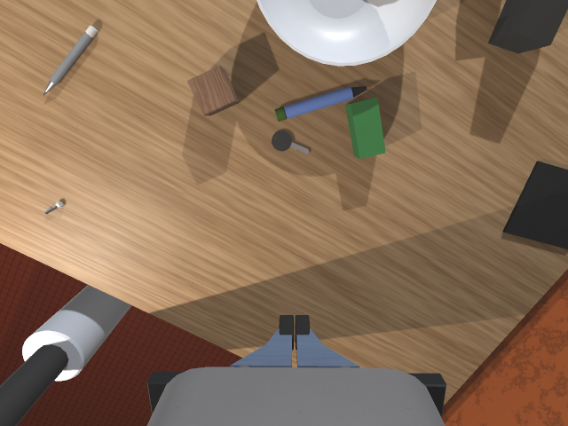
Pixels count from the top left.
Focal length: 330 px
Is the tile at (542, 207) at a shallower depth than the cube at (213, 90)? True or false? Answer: False.
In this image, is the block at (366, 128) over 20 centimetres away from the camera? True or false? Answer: True.
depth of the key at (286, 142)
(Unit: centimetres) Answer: Roughly 42.0 centimetres.
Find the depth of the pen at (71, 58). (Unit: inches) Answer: Roughly 15.1 inches.
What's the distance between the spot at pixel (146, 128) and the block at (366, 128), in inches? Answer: Roughly 10.7 inches.
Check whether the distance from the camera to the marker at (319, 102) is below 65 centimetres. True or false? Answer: True.
